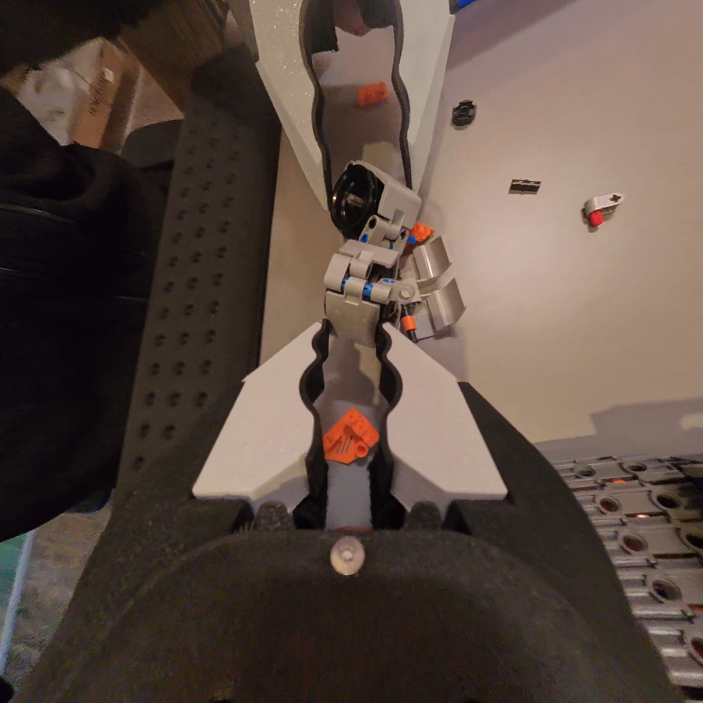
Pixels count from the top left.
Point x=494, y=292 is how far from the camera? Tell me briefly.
Somewhere near 17.2 cm.
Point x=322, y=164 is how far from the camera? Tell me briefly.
Somewhere near 14.2 cm.
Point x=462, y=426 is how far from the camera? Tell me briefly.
Somewhere near 7.9 cm.
